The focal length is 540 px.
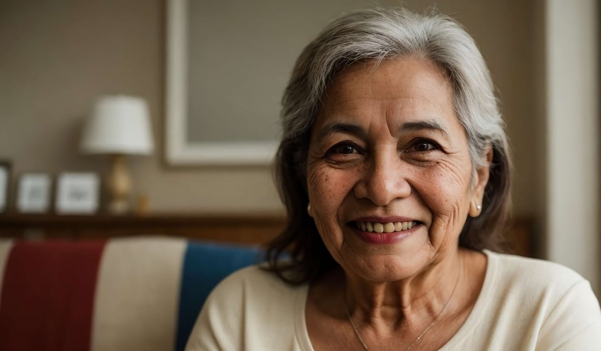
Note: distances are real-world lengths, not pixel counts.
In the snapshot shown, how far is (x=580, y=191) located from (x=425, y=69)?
206 centimetres

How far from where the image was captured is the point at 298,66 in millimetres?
1234

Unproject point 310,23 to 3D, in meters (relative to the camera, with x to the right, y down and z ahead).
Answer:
(0.06, -0.96, 3.40)

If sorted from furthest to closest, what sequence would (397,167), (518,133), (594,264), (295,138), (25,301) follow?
(518,133) → (594,264) → (25,301) → (295,138) → (397,167)

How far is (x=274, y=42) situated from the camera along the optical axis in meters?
3.45

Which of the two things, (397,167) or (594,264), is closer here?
(397,167)

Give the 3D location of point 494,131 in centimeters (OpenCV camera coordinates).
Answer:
(43, -10, 120)

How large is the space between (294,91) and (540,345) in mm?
734

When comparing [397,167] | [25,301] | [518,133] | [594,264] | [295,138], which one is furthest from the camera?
[518,133]

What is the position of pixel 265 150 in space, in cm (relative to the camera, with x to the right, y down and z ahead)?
(-22, -16, 344)

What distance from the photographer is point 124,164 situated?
3609 millimetres

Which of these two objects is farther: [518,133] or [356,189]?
[518,133]

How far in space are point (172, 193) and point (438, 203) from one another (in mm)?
2728

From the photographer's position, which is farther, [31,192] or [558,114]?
[31,192]

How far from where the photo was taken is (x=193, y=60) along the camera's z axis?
11.6 ft

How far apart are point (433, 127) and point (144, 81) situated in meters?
2.91

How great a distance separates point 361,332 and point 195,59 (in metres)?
2.71

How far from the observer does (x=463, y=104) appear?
112cm

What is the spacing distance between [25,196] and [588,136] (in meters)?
3.36

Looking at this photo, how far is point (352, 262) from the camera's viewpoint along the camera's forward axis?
1118mm

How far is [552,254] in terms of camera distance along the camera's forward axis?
2.79 meters

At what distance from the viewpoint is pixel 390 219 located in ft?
3.51

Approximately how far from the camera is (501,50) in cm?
324
